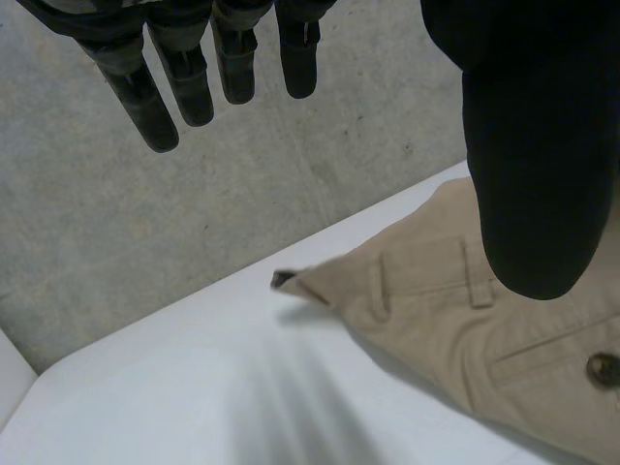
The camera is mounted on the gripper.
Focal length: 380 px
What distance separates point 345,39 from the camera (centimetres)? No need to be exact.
Point 345,39 sits about 68 centimetres away.
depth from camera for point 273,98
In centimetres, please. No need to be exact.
Its depth is about 67 centimetres.
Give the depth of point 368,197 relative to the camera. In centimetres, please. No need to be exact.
I'd say 76 centimetres.
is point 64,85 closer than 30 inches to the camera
yes
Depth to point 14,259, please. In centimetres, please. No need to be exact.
About 60 centimetres from the camera.
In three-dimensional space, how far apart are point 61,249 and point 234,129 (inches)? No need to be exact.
14 inches or so.
